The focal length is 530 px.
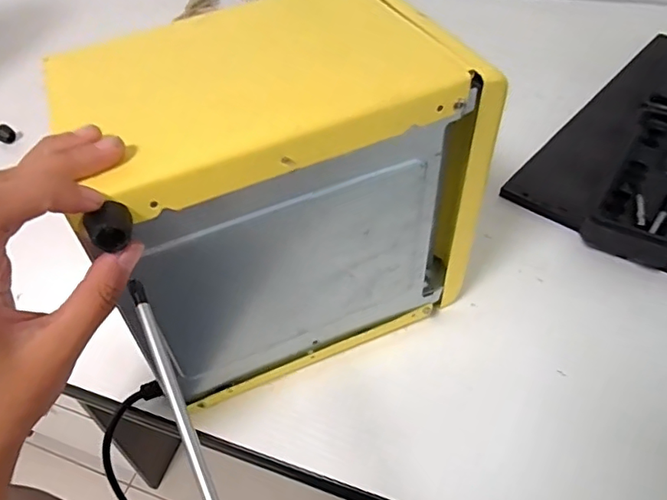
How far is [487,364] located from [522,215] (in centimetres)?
15.4

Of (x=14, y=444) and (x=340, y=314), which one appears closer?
(x=14, y=444)

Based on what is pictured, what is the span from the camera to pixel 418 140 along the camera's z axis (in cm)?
26.7

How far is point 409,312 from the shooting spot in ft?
1.236

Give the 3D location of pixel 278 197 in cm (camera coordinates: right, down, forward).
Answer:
(-2.7, -2.6, 25.8)

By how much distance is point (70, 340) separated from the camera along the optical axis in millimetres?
208

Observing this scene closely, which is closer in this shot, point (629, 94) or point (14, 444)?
point (14, 444)

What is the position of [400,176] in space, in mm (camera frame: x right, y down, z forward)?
(34, -38, 281)

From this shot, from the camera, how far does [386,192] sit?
285mm

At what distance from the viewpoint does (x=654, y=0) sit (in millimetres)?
709

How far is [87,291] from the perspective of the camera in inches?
8.33

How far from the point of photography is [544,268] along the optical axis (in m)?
0.426

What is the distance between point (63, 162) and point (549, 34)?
0.622m

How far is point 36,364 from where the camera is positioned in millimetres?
201

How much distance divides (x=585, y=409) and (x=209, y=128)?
29.5cm

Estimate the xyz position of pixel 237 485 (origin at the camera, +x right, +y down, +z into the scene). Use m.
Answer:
(-0.188, 0.457, 0.996)

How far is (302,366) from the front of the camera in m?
0.360

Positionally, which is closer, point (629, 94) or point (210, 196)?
point (210, 196)

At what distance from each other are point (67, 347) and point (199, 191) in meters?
0.085

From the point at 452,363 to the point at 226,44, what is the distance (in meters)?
0.255

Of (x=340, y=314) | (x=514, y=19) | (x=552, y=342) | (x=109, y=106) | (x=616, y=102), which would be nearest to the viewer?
(x=109, y=106)

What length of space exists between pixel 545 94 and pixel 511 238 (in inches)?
8.42

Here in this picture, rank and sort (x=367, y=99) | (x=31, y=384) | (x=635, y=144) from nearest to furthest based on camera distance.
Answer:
(x=31, y=384) → (x=367, y=99) → (x=635, y=144)
